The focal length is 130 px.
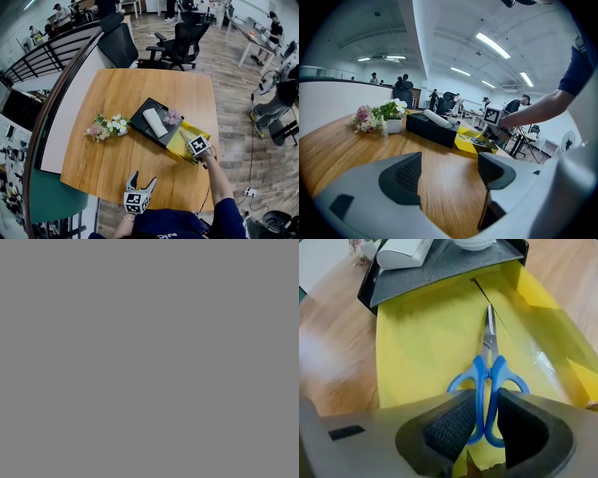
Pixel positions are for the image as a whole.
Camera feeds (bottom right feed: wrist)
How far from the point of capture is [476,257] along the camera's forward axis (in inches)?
4.73

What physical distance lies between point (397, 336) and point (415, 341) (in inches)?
1.21

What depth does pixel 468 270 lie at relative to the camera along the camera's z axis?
11.8 centimetres

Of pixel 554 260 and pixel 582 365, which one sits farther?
pixel 554 260

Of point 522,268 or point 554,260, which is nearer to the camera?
point 522,268

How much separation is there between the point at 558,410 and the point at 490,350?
83 mm

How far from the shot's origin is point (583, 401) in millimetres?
94

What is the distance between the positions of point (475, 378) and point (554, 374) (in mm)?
89

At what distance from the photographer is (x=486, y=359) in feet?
0.422

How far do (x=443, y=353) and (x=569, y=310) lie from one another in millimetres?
187

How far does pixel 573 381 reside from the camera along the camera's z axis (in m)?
0.103

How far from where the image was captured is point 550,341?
0.120 m

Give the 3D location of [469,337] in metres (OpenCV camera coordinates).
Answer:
(0.024, -0.026, 0.156)

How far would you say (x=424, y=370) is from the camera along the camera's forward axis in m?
0.160

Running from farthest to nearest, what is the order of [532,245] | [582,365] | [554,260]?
[532,245] → [554,260] → [582,365]

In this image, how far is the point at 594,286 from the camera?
11.4cm

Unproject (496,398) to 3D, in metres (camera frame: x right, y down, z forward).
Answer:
(0.038, 0.035, 0.105)

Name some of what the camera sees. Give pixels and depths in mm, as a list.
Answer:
- open yellow box (426, 339): 171 mm
